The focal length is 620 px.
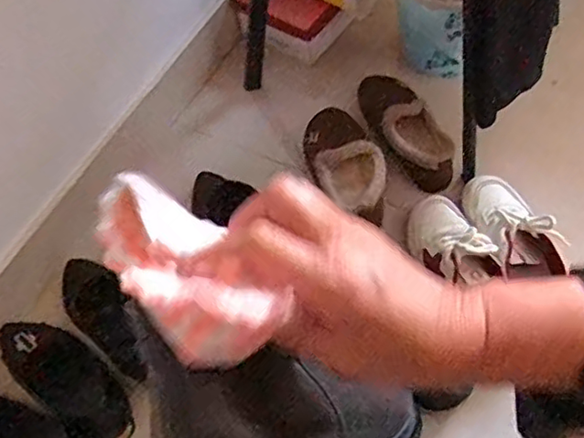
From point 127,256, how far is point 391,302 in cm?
12.9

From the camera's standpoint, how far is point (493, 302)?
0.312 meters

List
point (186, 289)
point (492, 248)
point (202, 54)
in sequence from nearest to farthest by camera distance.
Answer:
point (186, 289)
point (492, 248)
point (202, 54)

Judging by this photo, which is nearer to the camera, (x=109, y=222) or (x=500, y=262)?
(x=109, y=222)

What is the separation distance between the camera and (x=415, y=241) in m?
0.904

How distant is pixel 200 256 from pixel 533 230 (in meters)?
0.613

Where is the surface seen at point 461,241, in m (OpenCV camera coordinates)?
(0.224, 0.031, 0.798)

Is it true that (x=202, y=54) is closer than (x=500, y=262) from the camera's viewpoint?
No

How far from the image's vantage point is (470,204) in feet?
2.930

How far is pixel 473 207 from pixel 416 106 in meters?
0.186

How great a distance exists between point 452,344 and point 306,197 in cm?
10.4

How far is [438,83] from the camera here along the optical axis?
1053mm

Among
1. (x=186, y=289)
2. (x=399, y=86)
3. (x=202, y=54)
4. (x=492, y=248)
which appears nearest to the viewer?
(x=186, y=289)

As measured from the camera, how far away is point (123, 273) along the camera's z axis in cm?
31.0

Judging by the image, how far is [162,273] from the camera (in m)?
0.315

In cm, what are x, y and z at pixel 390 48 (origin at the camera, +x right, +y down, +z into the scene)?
(17.5, -30.4, 107.3)

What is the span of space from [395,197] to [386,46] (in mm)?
279

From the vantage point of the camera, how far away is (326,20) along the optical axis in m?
1.084

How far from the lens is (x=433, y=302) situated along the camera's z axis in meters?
0.317

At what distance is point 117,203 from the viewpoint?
0.314 m

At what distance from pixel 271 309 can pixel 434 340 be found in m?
0.083

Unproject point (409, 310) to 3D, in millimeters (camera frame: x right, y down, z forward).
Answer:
(58, 45, 301)

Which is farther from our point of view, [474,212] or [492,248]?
[474,212]
